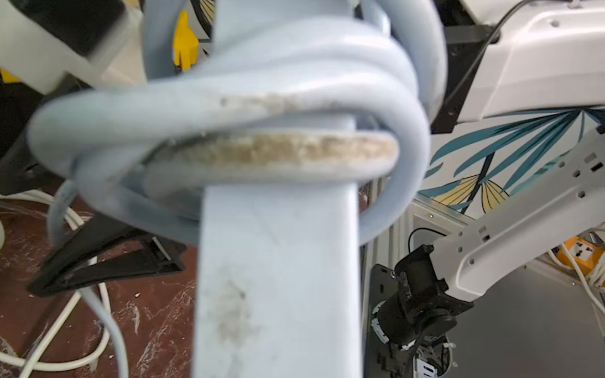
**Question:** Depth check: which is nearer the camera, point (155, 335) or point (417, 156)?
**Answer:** Point (417, 156)

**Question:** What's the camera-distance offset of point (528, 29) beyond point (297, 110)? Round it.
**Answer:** 18 cm

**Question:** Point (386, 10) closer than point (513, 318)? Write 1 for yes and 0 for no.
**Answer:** 1

